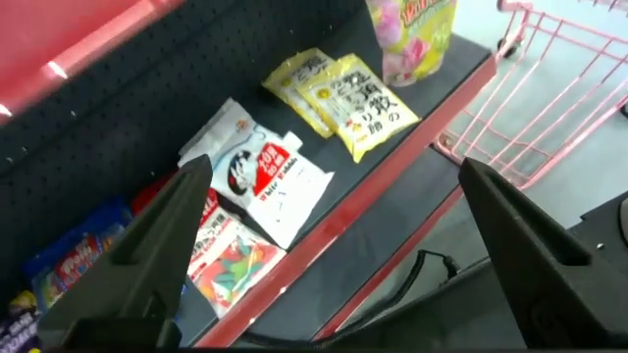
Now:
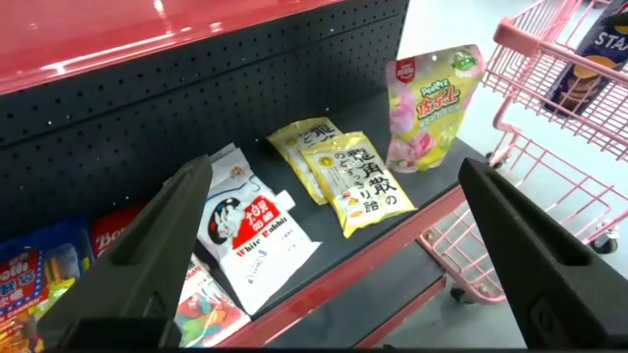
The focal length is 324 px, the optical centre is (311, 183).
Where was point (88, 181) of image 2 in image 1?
[113, 167]
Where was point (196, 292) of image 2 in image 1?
[234, 240]
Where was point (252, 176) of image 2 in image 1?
[256, 125]
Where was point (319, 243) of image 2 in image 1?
[332, 173]
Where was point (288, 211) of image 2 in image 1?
[298, 150]
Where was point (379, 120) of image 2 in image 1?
[366, 37]
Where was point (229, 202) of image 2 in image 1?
[240, 155]
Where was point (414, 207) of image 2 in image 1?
[418, 118]
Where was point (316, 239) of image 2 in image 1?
[329, 170]
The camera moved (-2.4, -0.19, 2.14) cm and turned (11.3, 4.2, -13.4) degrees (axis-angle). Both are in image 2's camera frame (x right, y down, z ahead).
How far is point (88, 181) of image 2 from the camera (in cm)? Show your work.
Same point in image 1: (113, 167)
Lens distortion: small
With the camera's turn undone = (113, 167) rotated by (-11.3, -4.2, 13.4) degrees = (82, 181)
Shift in x = 82 - 88 = -6 px, too small to triangulate
Estimated depth ≈ 48.6 cm
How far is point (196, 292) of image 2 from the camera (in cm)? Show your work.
Same point in image 1: (234, 240)
Lens distortion: small
With the camera's turn undone = (234, 240) rotated by (-11.3, -4.2, 13.4) degrees = (184, 286)
Shift in x = 184 - 196 = -12 px
Pixels from centre = 184 - 311 = -127 px
Depth = (focal length × move right - pixels from centre × move ahead) / shift = (324 × (-2.4) - (-127) × 2.14) / (-12) = (-777.6 - (-271.78)) / (-12) = -505.82 / (-12) = 42.2 cm
